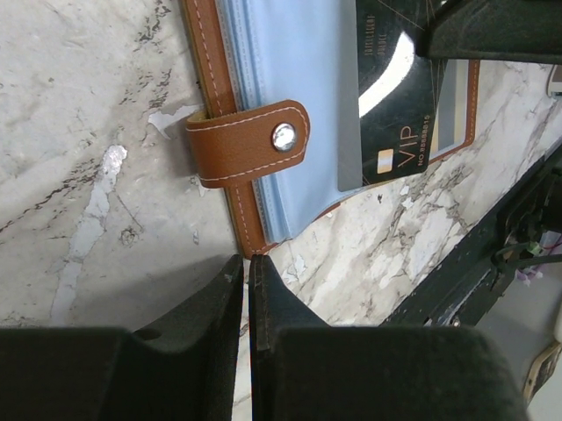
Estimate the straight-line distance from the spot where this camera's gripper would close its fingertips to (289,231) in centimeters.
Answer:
2.1

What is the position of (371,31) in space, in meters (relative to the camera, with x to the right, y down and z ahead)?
(0.035, -0.070, 0.150)

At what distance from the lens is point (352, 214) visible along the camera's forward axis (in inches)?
7.85

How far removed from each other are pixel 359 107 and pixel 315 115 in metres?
0.026

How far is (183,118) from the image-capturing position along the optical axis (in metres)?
0.123

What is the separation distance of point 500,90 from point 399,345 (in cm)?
30.6

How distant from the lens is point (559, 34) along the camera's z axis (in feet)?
0.504

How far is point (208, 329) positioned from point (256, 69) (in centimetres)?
8.4

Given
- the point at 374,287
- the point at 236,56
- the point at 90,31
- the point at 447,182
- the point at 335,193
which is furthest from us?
the point at 447,182

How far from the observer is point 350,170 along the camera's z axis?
17.1 cm

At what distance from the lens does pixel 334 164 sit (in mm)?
163

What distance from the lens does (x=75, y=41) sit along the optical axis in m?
0.097

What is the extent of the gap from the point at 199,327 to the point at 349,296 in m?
0.154

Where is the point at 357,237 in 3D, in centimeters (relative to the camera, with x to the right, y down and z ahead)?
(4.1, 1.5, 20.8)

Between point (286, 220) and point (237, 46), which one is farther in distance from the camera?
point (286, 220)

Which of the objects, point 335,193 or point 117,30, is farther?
point 335,193

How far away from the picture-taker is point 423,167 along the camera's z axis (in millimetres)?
196

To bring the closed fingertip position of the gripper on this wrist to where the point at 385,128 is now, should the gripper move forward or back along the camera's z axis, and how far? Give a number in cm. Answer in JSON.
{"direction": "forward", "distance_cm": 2.3}

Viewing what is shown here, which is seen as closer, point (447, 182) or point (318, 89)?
point (318, 89)

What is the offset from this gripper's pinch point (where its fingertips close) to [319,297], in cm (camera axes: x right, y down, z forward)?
(3.3, 2.5, 5.0)

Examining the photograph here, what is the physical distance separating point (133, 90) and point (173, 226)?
0.046m

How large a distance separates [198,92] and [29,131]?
0.051 m

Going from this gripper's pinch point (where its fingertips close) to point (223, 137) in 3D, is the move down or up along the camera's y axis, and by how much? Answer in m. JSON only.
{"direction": "up", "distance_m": 0.042}

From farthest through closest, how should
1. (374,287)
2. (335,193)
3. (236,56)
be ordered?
(374,287), (335,193), (236,56)

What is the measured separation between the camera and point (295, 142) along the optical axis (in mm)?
124

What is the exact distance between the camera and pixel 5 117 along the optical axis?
3.58 inches

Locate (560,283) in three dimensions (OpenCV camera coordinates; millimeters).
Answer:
(447, 117, 618)
